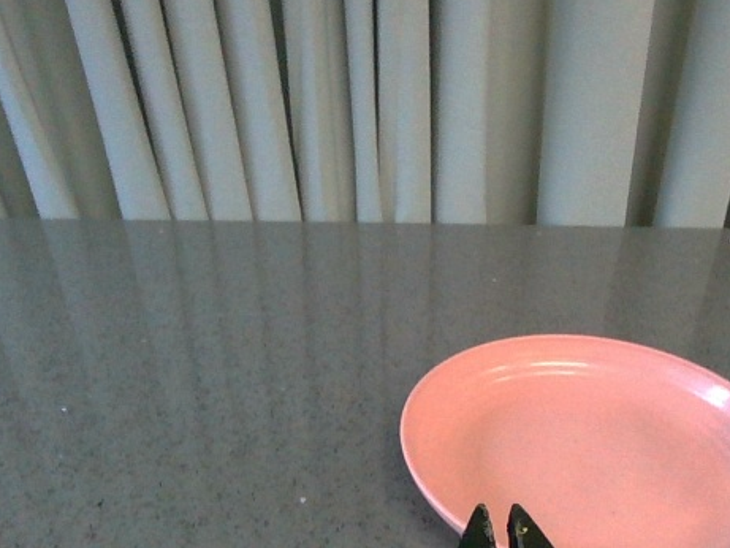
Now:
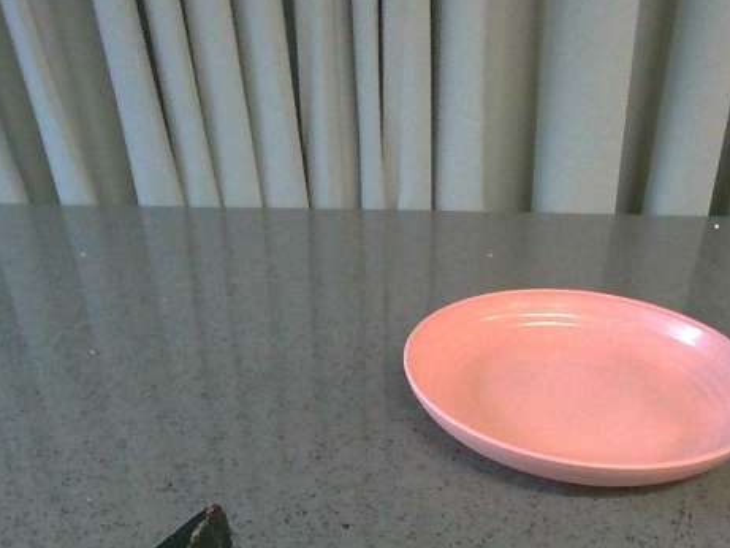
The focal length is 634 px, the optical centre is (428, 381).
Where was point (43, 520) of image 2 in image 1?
out of view
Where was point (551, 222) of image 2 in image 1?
[558, 238]
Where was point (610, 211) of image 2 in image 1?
[620, 224]
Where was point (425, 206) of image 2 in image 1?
[424, 219]
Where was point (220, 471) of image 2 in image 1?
out of view
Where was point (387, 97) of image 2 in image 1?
[383, 104]
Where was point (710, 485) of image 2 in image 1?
out of view
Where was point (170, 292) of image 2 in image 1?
[151, 329]
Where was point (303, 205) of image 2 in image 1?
[295, 218]
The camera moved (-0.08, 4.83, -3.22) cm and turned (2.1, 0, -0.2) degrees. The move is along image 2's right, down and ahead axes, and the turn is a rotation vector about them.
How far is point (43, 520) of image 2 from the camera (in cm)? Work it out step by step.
In image 1: out of view, so can't triangulate
Depth ≈ 26.9 cm
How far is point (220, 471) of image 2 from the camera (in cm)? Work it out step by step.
In image 1: out of view, so can't triangulate
Depth ≈ 30.1 cm
